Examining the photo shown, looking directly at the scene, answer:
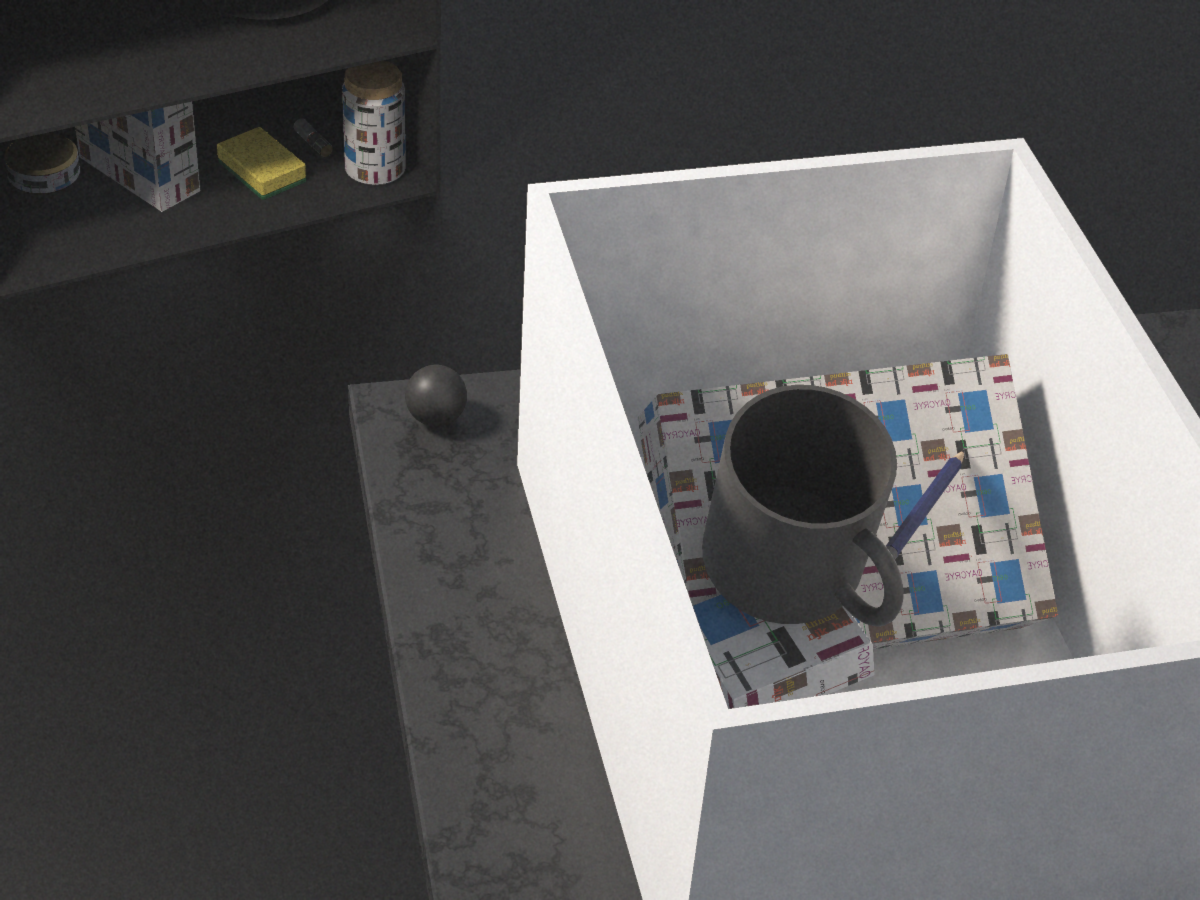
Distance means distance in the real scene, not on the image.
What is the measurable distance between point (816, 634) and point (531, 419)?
0.805 ft

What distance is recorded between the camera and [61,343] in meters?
2.349

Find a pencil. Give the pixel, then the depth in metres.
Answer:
(924, 505), 1.179 metres

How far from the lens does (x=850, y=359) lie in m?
1.348

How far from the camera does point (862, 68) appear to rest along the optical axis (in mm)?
2834

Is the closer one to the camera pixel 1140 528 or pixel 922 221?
pixel 1140 528

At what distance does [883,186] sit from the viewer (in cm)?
125.5

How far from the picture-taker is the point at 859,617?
1.117 metres

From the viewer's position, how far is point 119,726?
1.968 meters

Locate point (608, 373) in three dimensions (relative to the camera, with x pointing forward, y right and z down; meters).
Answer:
(1.094, 0.004, -0.039)

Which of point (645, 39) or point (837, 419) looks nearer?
point (837, 419)

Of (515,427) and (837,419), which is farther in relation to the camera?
(515,427)

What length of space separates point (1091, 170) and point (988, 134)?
140mm

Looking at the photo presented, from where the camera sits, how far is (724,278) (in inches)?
50.27

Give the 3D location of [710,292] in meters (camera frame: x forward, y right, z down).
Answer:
(1.282, 0.066, -0.095)

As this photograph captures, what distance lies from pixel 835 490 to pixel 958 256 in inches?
8.50

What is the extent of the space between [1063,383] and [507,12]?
5.876ft

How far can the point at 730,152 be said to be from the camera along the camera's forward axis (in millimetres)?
2679
